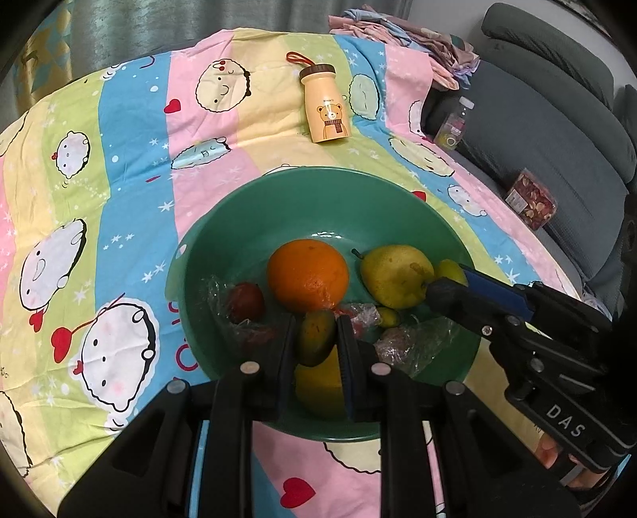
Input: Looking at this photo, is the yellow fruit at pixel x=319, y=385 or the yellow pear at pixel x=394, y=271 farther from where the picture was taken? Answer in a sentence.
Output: Between the yellow fruit at pixel x=319, y=385 and the yellow pear at pixel x=394, y=271, the greater distance from the camera belongs to the yellow pear.
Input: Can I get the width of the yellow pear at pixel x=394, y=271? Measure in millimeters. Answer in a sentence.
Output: The real width of the yellow pear at pixel x=394, y=271 is roughly 56 mm.
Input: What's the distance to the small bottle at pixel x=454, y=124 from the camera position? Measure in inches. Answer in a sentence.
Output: The camera sees the small bottle at pixel x=454, y=124 at a depth of 19.1 in.
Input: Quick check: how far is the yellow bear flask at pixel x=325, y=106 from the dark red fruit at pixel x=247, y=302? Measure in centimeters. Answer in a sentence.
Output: The segment joining the yellow bear flask at pixel x=325, y=106 and the dark red fruit at pixel x=247, y=302 has a length of 32.8 cm.
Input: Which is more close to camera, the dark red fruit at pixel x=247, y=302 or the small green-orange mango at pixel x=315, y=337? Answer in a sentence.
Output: Weighing the dark red fruit at pixel x=247, y=302 against the small green-orange mango at pixel x=315, y=337 for camera distance, the nearer is the small green-orange mango.
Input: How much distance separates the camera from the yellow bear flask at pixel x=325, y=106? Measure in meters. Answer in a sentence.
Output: Measured from the camera, the yellow bear flask at pixel x=325, y=106 is 0.338 m away.
